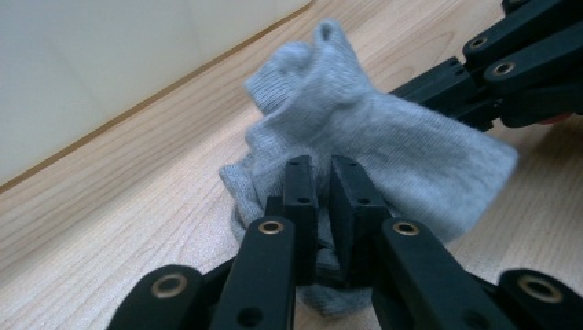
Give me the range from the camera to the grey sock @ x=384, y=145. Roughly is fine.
About 0.09 metres.

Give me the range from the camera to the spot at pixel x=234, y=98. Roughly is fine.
About 0.16 metres.

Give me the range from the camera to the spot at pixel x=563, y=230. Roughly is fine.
About 0.11 metres.

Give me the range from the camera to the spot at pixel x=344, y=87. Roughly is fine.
About 0.09 metres.

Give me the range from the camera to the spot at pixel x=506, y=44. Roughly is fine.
About 0.10 metres.

